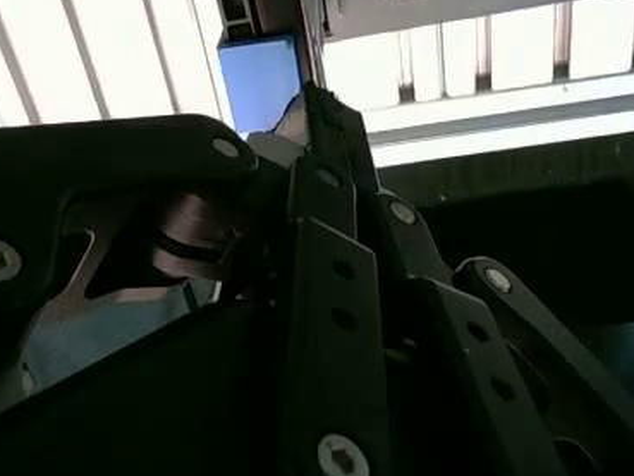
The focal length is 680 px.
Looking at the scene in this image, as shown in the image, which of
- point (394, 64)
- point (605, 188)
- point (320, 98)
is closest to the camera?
point (320, 98)

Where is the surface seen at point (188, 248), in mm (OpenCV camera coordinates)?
(-21, 2, 110)

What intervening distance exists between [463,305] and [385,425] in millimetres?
33

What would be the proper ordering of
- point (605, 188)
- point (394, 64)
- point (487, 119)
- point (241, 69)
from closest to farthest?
point (241, 69), point (394, 64), point (487, 119), point (605, 188)

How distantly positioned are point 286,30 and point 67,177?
104 mm

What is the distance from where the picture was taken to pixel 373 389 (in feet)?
0.25

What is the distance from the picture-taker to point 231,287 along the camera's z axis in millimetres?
108

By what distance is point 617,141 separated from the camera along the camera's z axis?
1294mm

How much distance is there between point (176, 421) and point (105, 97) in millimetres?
313

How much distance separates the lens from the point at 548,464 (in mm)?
79

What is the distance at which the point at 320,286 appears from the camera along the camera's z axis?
0.09 meters

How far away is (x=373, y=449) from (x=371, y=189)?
0.07 meters

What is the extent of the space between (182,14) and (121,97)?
0.06 meters

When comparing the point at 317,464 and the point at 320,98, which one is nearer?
the point at 317,464

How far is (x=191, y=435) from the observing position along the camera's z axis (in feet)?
0.23

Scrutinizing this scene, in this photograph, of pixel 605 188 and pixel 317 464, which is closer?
pixel 317 464

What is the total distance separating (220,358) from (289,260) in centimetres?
1.9

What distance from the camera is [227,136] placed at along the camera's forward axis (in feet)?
0.37

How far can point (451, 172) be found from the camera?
133.2cm

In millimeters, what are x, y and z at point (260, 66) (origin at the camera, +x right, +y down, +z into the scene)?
(-15, -46, 179)

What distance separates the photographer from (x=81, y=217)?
0.298ft

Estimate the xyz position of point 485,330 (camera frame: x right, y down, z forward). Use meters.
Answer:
(0.023, 0.013, 0.098)

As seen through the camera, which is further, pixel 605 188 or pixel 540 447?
pixel 605 188
